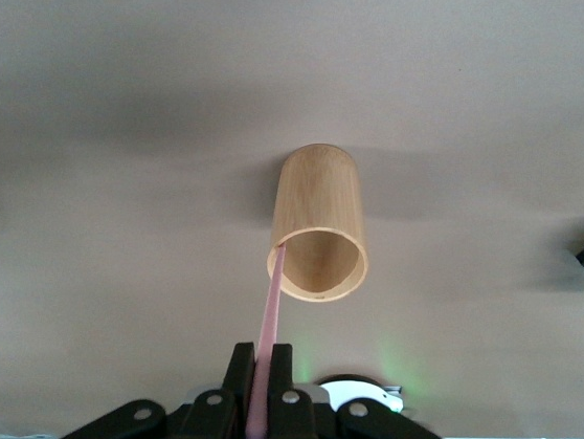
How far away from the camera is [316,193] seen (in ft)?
1.085

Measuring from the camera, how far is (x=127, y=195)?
1.443 feet

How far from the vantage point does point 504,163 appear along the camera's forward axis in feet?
1.308

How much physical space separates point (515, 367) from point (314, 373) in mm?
317

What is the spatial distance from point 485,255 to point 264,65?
13.19 inches

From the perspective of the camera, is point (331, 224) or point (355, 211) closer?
point (331, 224)

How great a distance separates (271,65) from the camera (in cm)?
34.4

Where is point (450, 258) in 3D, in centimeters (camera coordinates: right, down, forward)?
(19.0, 4.6, 48.5)

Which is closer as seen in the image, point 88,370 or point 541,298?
point 541,298

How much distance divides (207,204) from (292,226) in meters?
0.166

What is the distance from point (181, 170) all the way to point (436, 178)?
26.2 cm

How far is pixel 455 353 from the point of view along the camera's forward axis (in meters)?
0.617

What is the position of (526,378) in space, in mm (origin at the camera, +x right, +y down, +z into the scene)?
(382, 259, 657)

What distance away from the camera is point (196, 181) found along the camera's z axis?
425mm

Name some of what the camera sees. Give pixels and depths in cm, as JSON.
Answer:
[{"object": "brown cup", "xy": [317, 224], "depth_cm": 30.1}, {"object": "chopstick", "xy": [266, 350], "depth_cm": 15.9}]

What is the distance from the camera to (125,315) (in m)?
0.582

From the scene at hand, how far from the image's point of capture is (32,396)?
76.0 cm

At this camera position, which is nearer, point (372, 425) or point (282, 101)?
point (372, 425)
